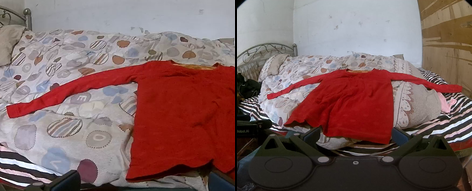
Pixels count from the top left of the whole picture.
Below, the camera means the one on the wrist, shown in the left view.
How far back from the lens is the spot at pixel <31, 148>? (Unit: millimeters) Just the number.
392
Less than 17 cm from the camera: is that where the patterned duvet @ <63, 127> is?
no
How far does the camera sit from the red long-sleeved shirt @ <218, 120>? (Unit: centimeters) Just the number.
34.1
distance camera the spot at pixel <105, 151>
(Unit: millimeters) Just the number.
329
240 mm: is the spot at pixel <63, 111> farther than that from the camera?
yes
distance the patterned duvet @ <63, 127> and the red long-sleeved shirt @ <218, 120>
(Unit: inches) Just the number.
12.5
